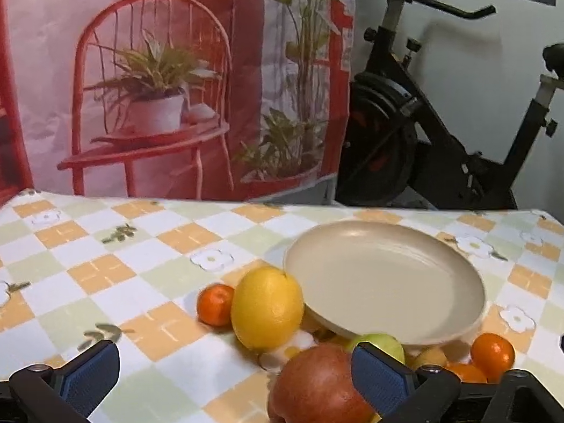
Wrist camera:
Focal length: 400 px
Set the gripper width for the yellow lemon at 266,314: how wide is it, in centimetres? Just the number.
5.3
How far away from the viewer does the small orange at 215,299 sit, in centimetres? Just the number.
32.0
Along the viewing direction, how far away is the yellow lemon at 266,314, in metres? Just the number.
0.284
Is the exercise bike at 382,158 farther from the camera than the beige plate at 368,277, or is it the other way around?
exercise bike
